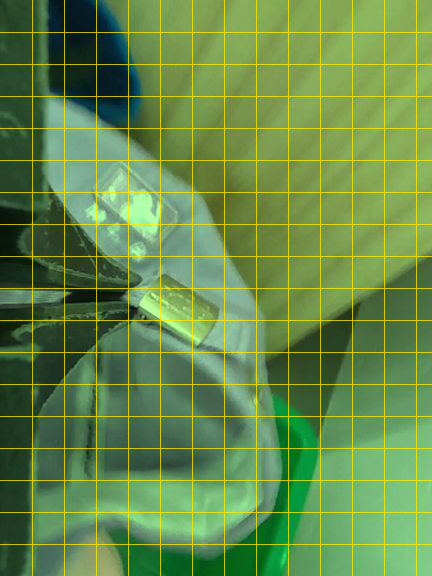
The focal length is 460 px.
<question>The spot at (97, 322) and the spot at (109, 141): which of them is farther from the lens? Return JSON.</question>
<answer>{"result": "spot at (109, 141)"}</answer>
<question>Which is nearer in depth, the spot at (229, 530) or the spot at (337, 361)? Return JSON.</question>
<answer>{"result": "spot at (229, 530)"}</answer>
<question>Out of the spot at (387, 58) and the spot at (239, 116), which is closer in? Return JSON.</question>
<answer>{"result": "spot at (387, 58)"}</answer>
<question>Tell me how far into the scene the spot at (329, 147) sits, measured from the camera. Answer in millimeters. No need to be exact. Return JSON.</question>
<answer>{"result_mm": 187}</answer>
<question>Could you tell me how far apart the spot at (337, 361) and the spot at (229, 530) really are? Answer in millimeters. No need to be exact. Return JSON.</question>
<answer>{"result_mm": 263}</answer>
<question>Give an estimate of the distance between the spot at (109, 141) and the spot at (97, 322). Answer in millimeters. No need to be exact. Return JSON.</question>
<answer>{"result_mm": 84}</answer>
